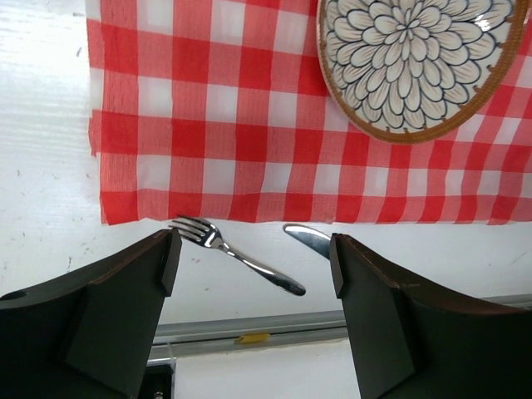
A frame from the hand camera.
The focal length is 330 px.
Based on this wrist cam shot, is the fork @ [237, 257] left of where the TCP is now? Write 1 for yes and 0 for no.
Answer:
1
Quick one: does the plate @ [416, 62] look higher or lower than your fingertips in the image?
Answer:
higher
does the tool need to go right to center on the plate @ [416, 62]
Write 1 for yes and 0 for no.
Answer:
1
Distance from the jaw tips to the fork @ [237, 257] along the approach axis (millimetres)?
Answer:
around 95 millimetres
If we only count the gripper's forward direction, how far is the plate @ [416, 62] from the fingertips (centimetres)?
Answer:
around 22.2 centimetres
